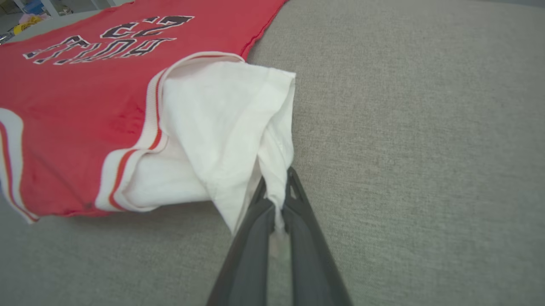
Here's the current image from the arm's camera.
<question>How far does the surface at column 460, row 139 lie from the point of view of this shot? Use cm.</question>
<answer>Looking through the camera, the surface at column 460, row 139 is about 14.1 centimeters away.</answer>
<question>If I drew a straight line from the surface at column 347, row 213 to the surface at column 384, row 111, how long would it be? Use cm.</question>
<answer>The vector from the surface at column 347, row 213 to the surface at column 384, row 111 has a length of 8.6 centimeters.</answer>
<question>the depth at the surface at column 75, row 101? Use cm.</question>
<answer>The surface at column 75, row 101 lies at roughly 18.4 centimeters from the camera.</answer>
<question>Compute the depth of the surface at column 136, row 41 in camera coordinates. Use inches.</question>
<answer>The distance from the camera to the surface at column 136, row 41 is 9.8 inches.</answer>
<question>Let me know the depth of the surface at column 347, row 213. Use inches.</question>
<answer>The distance between the lens and the surface at column 347, row 213 is 5.0 inches.</answer>
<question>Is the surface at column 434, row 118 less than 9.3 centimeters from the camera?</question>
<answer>no</answer>
